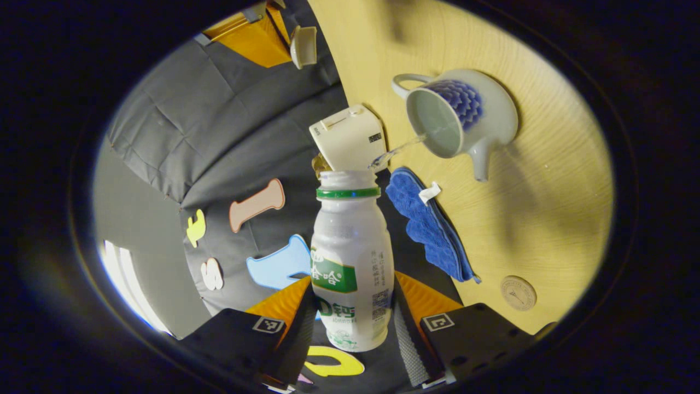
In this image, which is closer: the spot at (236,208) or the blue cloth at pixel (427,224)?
blue cloth at pixel (427,224)

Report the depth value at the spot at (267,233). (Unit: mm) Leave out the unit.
614

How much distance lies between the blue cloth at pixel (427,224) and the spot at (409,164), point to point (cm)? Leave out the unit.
16.9

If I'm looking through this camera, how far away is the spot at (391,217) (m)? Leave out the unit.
0.570

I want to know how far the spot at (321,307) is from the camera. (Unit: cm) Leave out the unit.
9.8

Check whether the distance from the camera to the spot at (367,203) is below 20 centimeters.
Yes.

